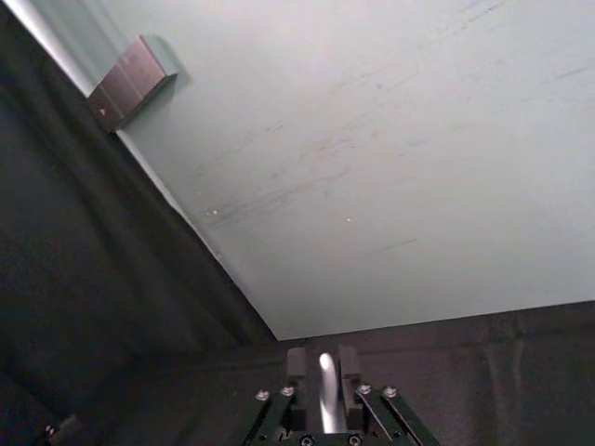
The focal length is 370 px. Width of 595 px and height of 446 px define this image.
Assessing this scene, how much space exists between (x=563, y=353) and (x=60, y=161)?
985mm

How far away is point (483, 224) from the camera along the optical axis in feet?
2.20

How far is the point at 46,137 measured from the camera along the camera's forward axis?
2.744ft

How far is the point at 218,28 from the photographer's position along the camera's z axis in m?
0.68

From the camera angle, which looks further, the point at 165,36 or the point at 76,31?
the point at 76,31

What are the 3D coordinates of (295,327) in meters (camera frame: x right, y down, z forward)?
(-0.005, 0.296, 1.040)

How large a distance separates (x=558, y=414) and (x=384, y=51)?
1.735 ft

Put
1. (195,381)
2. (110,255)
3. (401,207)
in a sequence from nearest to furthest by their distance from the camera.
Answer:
(195,381)
(401,207)
(110,255)

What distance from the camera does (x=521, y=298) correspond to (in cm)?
72.1

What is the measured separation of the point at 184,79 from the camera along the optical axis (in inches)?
29.98

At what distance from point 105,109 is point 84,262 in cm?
36.6

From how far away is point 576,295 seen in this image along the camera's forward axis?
674mm

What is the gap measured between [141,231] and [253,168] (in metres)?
0.35

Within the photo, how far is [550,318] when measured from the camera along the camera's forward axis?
0.35 m

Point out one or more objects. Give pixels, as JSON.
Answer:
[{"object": "handle", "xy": [327, 395]}]

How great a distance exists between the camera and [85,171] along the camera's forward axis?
0.87m

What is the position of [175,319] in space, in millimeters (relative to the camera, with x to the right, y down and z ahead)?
(-326, 257, 976)

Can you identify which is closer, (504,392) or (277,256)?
(504,392)
